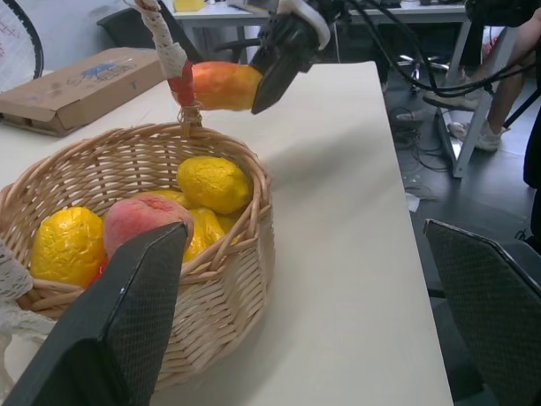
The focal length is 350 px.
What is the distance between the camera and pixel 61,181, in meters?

Looking through the camera, pixel 61,181 is about 0.296 meters away.

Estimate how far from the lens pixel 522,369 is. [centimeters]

The distance from the camera to pixel 522,369 is 6.5 centimeters.

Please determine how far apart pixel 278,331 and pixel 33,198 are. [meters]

In the real scene, pixel 278,331 and pixel 33,198 are separated by 0.219 meters, point to point.

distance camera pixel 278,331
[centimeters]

Pixel 278,331 appears at a camera distance of 26.1 centimeters.

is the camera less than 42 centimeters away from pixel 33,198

Yes.

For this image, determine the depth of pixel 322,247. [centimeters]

The estimated depth of pixel 322,247 from the camera is 33.0 centimeters.

